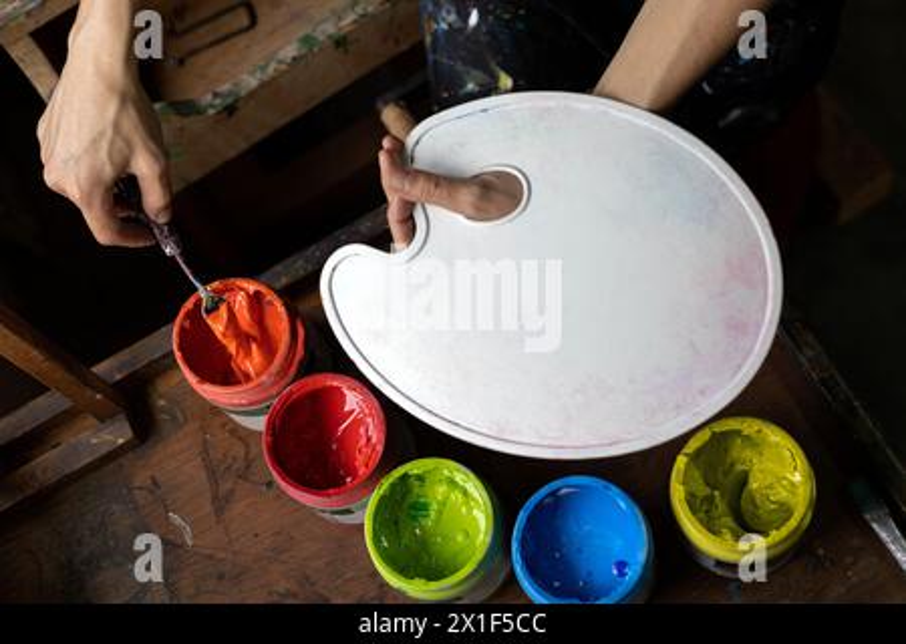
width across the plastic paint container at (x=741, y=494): 3.9 inches.
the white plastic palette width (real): 12.1 inches.
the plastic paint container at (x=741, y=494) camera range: 40.9 inches.
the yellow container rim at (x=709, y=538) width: 3.8 inches.
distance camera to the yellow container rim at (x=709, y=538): 39.2 inches.
